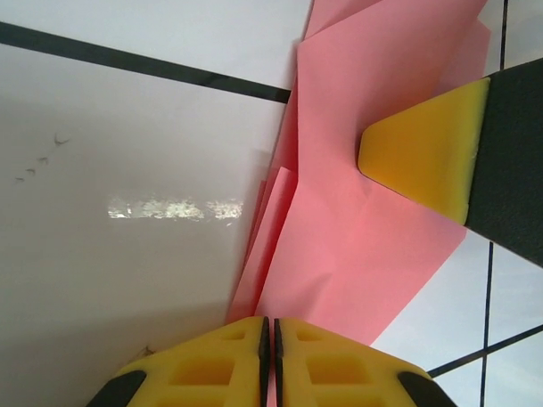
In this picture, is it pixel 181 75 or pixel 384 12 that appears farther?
pixel 384 12

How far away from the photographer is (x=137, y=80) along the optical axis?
7.8 centimetres

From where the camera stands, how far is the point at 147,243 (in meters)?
0.080

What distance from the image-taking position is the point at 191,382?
0.070 meters

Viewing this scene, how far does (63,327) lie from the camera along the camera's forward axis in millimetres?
72

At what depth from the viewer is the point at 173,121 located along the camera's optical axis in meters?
0.083

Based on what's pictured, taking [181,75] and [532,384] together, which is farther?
[532,384]

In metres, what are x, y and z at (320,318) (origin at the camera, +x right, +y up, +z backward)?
(0.015, -0.035, -0.109)

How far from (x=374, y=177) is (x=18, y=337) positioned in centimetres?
9.6

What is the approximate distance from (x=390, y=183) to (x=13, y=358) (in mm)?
97

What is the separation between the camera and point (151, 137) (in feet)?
0.262

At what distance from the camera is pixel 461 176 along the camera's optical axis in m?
0.084

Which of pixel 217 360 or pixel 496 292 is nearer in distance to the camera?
pixel 217 360

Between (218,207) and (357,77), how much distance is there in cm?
6.4

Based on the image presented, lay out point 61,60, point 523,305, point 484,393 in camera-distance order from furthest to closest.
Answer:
1. point 523,305
2. point 484,393
3. point 61,60

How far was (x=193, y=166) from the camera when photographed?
0.282ft

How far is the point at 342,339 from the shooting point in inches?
2.99

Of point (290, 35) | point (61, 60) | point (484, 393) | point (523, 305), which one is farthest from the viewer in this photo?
point (523, 305)

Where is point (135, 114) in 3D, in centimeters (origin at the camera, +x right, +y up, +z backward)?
(-3.0, 2.0, -7.8)

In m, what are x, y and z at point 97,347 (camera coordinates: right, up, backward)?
(-0.038, -0.031, -0.075)

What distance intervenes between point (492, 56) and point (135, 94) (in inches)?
6.41

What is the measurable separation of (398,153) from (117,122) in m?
0.071
